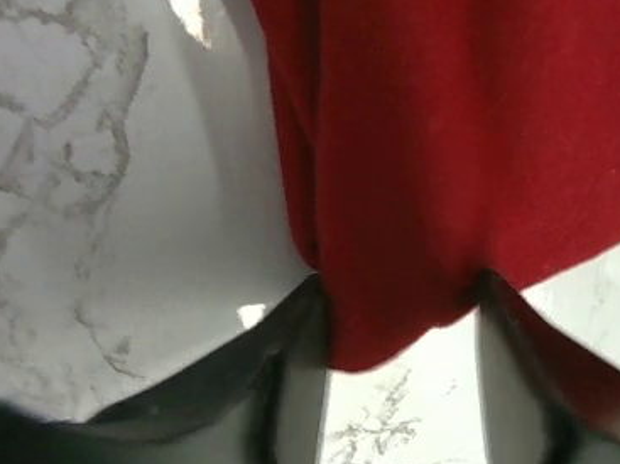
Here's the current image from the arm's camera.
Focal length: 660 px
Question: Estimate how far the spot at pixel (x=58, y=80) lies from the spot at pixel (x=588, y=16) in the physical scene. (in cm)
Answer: 11.3

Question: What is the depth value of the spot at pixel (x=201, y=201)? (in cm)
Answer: 13.1

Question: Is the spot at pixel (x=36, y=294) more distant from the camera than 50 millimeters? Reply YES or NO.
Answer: YES

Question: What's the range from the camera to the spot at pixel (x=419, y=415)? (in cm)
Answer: 20.0

